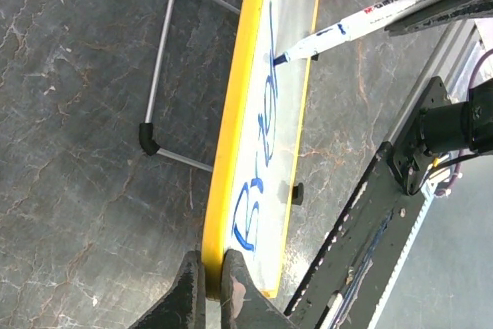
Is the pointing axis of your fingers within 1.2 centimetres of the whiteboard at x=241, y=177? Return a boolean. False
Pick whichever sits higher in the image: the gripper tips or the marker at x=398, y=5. The marker at x=398, y=5
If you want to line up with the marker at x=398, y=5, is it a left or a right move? Right
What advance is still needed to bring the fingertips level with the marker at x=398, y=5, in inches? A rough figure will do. 4 inches
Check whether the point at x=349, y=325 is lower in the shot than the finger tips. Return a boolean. True
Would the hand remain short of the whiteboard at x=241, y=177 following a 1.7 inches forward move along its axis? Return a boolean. False
